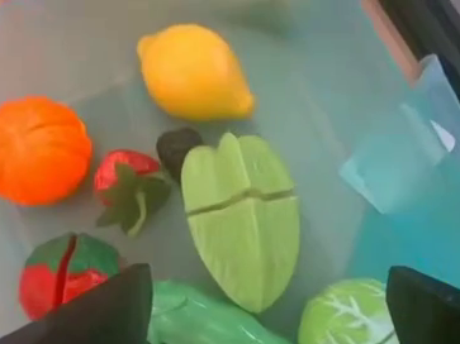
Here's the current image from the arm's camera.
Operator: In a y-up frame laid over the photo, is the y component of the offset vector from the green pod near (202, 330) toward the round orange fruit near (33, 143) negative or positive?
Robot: positive
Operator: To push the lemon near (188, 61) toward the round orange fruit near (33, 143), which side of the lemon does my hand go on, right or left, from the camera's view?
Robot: right
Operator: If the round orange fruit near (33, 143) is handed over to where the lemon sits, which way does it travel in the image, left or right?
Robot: right
